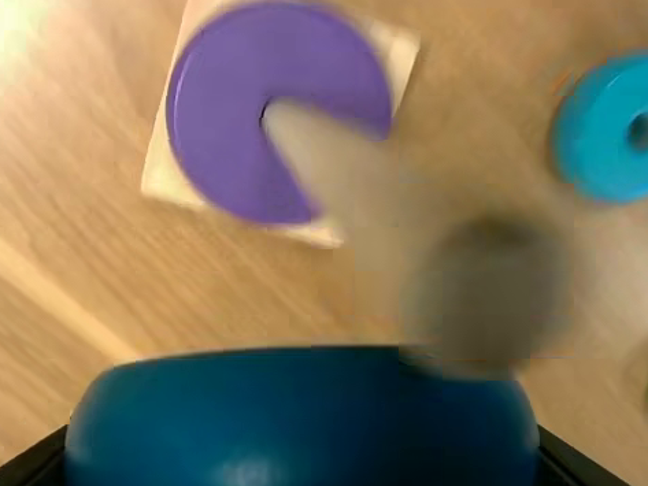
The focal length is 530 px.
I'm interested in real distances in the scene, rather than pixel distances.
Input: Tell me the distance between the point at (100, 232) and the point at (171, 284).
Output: about 37 mm
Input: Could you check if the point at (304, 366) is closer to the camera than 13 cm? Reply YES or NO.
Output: YES
